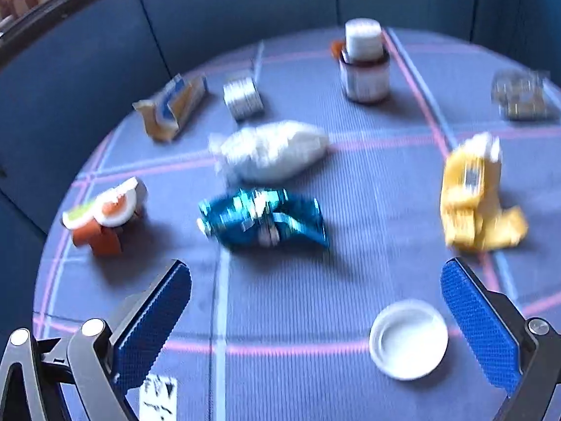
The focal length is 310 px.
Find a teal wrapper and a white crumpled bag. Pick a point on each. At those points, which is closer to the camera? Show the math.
Teal wrapper: at (262, 216), depth ≈ 17.4 cm
White crumpled bag: at (272, 152), depth ≈ 21.2 cm
Compare the depths: 17.4 < 21.2
Closer: teal wrapper
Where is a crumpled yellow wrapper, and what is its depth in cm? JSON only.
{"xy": [475, 199], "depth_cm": 17.5}
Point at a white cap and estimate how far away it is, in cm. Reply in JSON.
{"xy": [364, 40], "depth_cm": 22.7}
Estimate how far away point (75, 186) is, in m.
0.25
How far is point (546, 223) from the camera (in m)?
0.17
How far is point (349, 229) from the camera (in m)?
0.19
